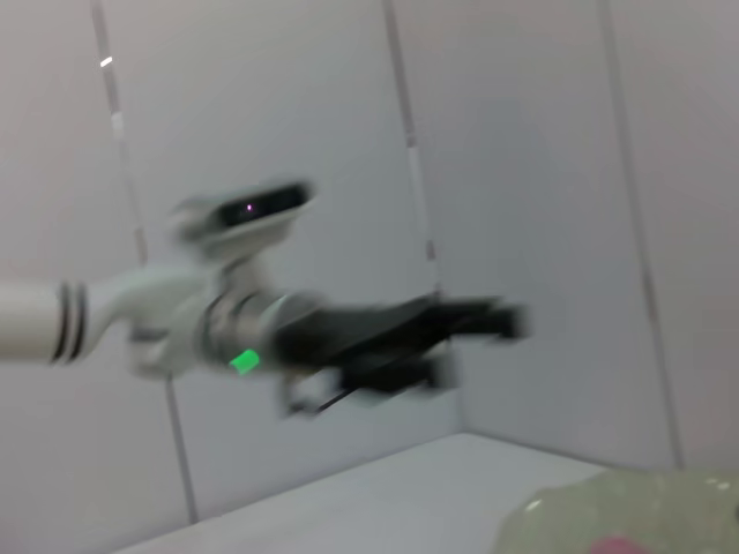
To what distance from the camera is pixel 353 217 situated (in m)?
0.99

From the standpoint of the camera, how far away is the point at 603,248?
0.75m

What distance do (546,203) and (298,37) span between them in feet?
1.37

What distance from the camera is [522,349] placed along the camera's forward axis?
89.9cm

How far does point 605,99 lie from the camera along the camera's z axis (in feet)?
2.33

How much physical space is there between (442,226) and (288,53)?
32.0 cm

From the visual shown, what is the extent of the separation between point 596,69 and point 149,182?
0.54m

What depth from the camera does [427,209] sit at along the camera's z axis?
1.03 m

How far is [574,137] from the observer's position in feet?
2.48

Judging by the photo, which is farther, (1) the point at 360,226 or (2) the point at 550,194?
(1) the point at 360,226

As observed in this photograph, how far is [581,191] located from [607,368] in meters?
0.20

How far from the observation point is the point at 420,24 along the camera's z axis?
96.7 centimetres

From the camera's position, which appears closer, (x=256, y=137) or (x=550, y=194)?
(x=550, y=194)

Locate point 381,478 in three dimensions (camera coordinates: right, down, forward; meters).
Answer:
(0.006, 0.258, 0.905)

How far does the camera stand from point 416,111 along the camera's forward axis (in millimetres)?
1012

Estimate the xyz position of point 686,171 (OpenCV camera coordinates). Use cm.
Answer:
(28.2, -9.8, 64.3)

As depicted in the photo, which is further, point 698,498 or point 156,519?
point 156,519

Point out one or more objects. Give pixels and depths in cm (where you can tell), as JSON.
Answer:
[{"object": "fruit plate", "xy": [624, 513], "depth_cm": 57.6}, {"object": "peach", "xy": [617, 545]}]
